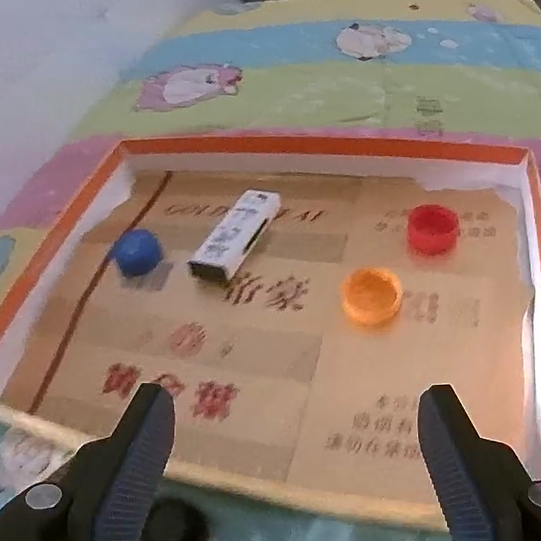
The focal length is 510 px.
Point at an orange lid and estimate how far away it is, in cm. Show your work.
Pixel: (371, 293)
Opposite edges: (341, 296), (401, 296)
Span in pixels = 401 - 341 = 60 px
Physical span ≈ 3.1 cm
Depth = focal length · physical span / span in pixels = 510 · 3.1 / 60 = 26.4 cm
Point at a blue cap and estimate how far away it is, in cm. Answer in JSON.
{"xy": [135, 252], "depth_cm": 29.6}
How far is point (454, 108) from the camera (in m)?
0.400
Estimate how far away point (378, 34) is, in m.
0.531
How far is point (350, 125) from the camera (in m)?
0.398
